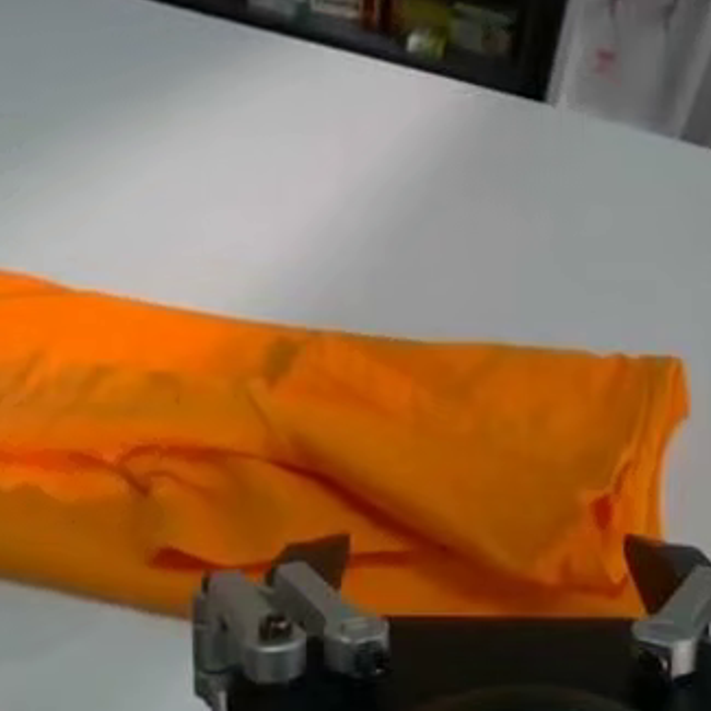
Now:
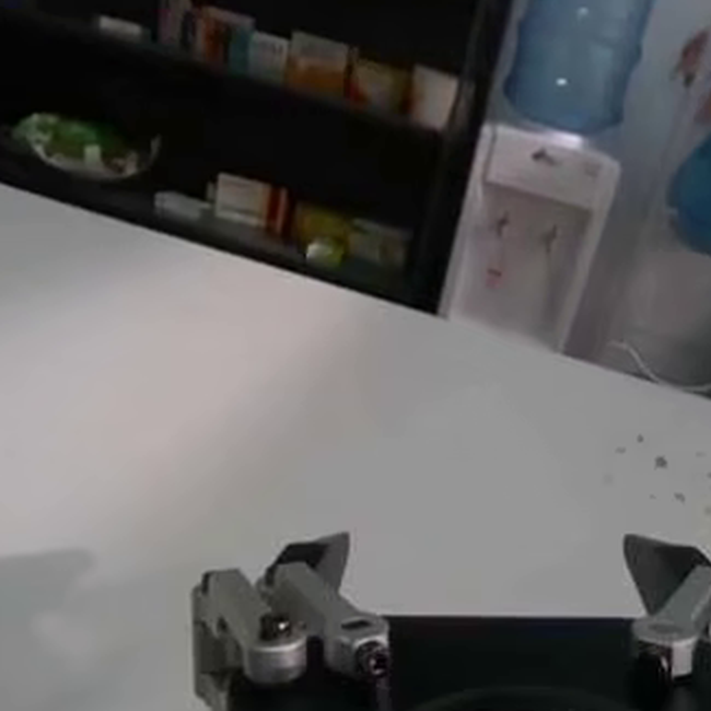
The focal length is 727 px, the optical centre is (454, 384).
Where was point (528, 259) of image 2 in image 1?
[644, 37]
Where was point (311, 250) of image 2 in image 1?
[411, 42]
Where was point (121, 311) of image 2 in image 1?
[242, 115]
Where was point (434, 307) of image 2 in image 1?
[542, 95]
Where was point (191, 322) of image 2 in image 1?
[308, 123]
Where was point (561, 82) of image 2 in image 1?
out of view
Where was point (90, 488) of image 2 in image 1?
[242, 280]
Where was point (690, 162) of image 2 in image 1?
out of view
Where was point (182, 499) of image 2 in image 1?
[321, 288]
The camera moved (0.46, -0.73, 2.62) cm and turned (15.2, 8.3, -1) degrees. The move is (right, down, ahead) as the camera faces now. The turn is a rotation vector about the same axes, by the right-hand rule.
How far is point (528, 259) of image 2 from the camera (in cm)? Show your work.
Match in image 1: (644, 37)
Lens distortion: small
Corrected for the turn = (644, 37) rotated by (-15.2, -8.3, 1) degrees = (527, 260)
Shift in x = 527 − 528 = -1 px, too small to triangulate
Estimated depth ≈ 156.2 cm
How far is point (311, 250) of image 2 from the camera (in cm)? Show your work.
Match in image 1: (411, 42)
Lens distortion: small
Corrected for the turn = (411, 42) rotated by (-15.2, -8.3, 1) degrees = (315, 251)
Shift in x = 315 − 311 = 4 px, too small to triangulate
Estimated depth ≈ 172.4 cm
